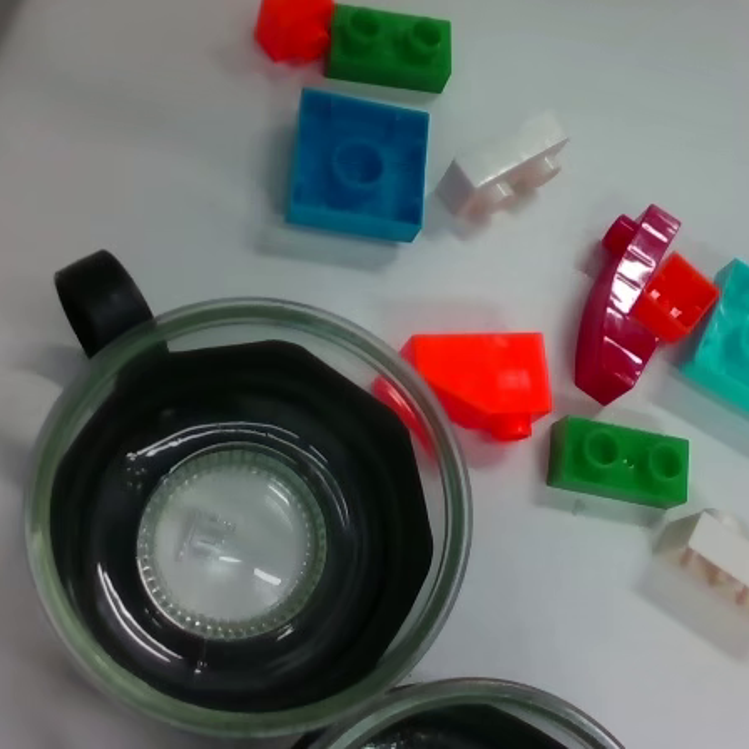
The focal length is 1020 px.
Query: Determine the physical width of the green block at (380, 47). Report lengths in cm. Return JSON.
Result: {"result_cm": 1.7}
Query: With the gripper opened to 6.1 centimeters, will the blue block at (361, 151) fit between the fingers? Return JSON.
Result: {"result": true}
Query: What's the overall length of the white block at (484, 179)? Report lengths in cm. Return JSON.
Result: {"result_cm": 3.5}
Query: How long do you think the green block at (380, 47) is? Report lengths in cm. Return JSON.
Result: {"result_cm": 3.0}
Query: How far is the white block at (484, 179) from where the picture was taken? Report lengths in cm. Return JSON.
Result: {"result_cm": 24.6}
